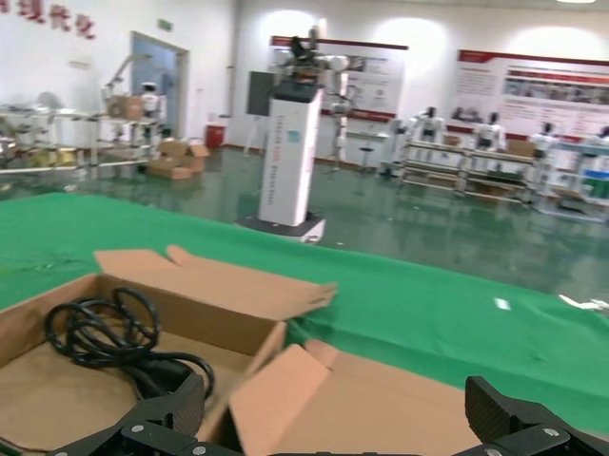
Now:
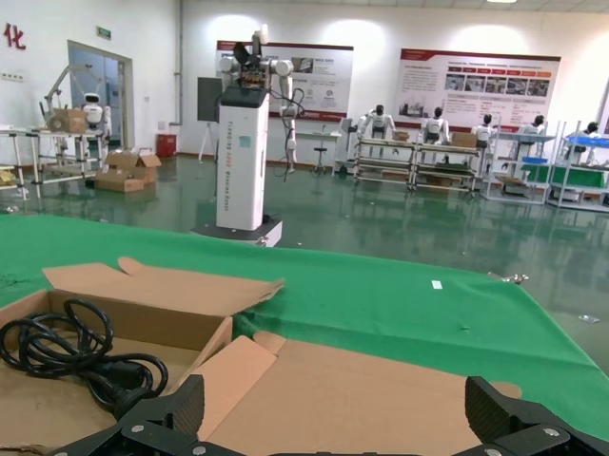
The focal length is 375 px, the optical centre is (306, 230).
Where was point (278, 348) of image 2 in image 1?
[331, 360]
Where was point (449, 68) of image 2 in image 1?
[510, 72]
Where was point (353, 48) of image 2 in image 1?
[408, 48]
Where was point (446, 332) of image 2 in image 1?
[519, 360]
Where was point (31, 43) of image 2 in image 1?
[99, 33]
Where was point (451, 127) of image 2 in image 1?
[507, 134]
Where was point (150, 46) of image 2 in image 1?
[207, 38]
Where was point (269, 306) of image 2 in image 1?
[321, 311]
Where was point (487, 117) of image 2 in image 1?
[547, 125]
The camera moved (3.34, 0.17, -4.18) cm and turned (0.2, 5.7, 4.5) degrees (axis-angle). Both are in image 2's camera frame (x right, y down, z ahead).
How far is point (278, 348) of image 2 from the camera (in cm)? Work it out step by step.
In image 1: (331, 360)
Lens distortion: small
Corrected for the turn = (331, 360) rotated by (-0.2, -5.7, -4.5) degrees = (304, 360)
Disparity in x = 304 - 278 = 26 px
Pixels from centre = 304 - 306 = -2 px
Depth = (focal length · move right - pixels from centre · move ahead) / disparity = (375 · 3.34 - (-2) · (-4.18)) / 26 = (1252.5 - 8.36) / 26 = 1244.14 / 26 = 47.9 cm
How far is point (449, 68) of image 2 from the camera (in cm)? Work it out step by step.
In image 1: (510, 72)
Lens distortion: small
Corrected for the turn = (510, 72) rotated by (-0.2, -5.7, -4.5) degrees = (452, 67)
Disparity in x = 452 - 449 = 3 px, too small to triangulate
Depth by eye ≈ 614.7 cm
